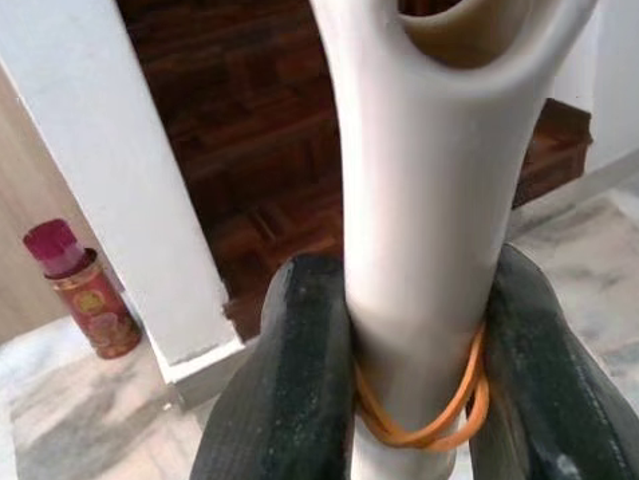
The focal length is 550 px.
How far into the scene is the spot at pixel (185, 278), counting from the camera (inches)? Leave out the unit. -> 36.4
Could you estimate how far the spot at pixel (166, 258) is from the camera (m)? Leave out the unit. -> 0.896
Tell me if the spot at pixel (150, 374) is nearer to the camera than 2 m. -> Yes
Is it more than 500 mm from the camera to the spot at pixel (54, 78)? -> Yes
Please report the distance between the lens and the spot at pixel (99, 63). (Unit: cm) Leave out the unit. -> 72.2
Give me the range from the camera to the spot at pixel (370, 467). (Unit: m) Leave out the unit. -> 0.091
